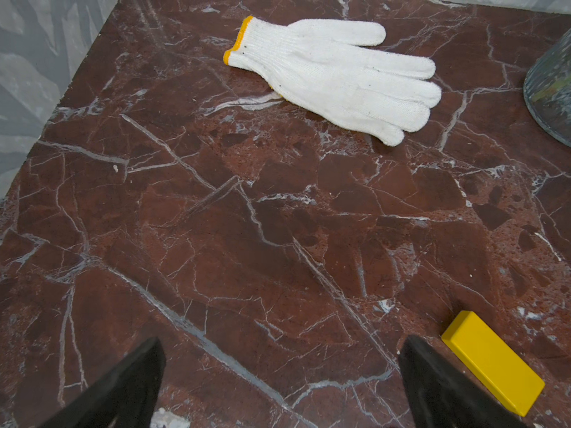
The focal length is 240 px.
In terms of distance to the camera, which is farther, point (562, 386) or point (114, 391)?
point (562, 386)

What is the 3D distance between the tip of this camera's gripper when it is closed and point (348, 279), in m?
0.12

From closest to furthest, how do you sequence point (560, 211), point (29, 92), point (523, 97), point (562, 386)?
point (562, 386) < point (560, 211) < point (523, 97) < point (29, 92)

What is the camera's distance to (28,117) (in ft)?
0.95

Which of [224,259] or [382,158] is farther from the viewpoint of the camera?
[382,158]

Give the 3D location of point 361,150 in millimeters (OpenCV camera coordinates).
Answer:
(77, -60, 244)

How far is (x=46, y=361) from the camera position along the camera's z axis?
7.44 inches

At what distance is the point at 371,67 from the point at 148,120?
25.1cm

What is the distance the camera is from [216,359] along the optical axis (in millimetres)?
189

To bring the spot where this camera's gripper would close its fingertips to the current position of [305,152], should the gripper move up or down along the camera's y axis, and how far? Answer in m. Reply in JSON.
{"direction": "up", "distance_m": 0.109}

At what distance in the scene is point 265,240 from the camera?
0.712 feet

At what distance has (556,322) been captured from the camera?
0.637ft

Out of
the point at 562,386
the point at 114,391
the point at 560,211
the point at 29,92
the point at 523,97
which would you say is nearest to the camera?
the point at 114,391

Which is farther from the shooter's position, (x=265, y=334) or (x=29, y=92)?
(x=29, y=92)

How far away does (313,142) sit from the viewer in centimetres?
24.8

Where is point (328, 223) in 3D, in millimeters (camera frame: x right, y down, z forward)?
(39, 8, 221)

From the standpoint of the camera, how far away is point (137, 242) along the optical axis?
8.58 inches

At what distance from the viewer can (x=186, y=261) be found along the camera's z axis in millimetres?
212

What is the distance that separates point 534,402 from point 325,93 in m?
0.30

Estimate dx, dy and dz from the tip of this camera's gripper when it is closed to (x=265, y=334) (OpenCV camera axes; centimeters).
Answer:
(-1.5, 4.1, 9.8)

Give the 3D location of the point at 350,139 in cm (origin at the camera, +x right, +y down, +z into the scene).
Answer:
(6.7, -7.2, 24.8)

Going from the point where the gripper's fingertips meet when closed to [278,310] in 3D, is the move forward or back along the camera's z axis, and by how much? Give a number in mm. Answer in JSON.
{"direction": "forward", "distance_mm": 104}

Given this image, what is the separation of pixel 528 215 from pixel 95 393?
319 millimetres

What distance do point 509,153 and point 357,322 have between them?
22.1 cm

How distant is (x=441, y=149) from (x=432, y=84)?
0.234 feet

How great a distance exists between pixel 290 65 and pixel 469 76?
0.660 ft

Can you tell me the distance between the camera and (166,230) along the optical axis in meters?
0.22
